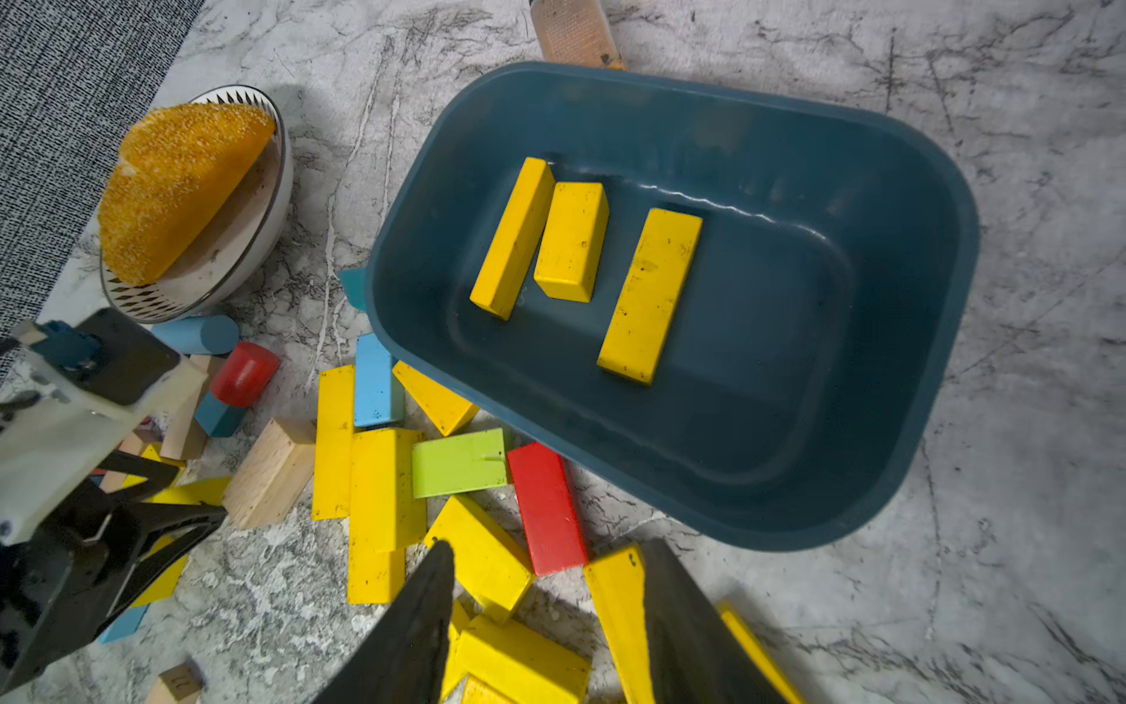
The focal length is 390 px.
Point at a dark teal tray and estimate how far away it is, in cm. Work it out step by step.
Location: (884, 365)
Edge pixels: (411, 167), (940, 385)
Apparent span = sqrt((940 - 411)^2 + (385 - 167)^2) = 572 px
True span ≈ 24.5 cm
Depth = focal length * true span / apparent span = 390 * 24.5 / 572 = 16.7 cm
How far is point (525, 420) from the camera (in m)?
0.17
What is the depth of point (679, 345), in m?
0.22
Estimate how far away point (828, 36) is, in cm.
23.7
